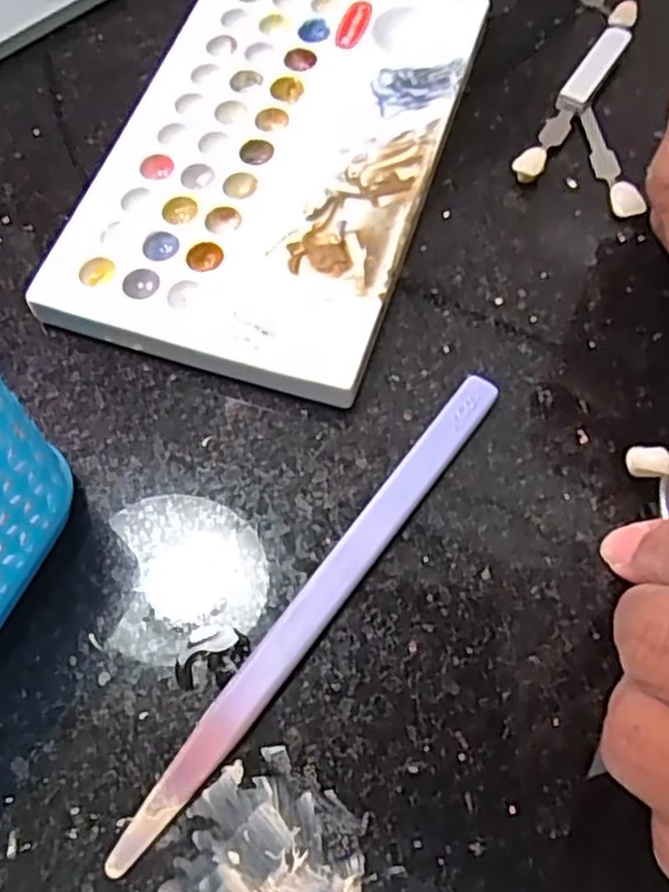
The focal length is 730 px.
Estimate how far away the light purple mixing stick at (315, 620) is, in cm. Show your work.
Edges: (489, 383), (108, 875)
Actual size ≈ 14.4 cm
Size in the image = sqrt((489 - 108)^2 + (875 - 383)^2) = 622 px
Depth = focal length * actual size / size in the image = 730 * 14.4 / 622 = 16.9 cm
